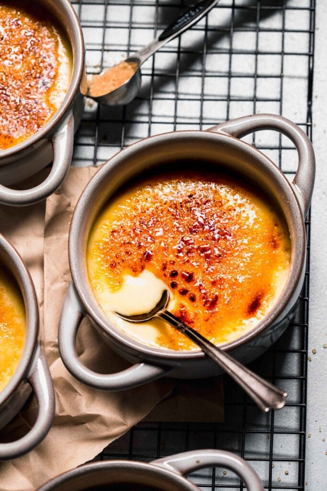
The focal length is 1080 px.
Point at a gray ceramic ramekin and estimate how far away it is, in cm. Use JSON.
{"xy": [219, 161], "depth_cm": 50.2}
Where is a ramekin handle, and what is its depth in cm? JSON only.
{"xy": [80, 369], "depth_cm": 46.6}
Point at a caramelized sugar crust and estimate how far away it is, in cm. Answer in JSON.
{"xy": [197, 250], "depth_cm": 49.4}
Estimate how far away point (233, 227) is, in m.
0.49
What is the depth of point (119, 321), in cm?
48.9
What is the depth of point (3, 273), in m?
0.50
